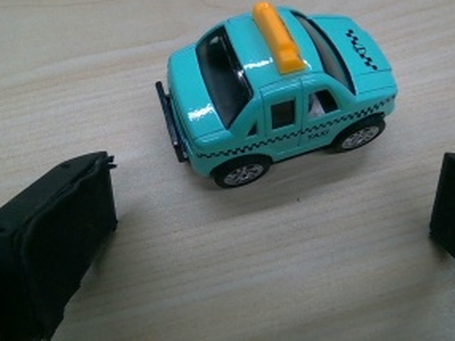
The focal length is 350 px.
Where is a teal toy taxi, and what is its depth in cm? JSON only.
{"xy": [282, 85], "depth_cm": 8.1}
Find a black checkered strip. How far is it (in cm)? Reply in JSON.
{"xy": [355, 115], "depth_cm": 9.5}
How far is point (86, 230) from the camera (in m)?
0.07
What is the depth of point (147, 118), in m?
0.12
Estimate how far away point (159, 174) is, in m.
0.11
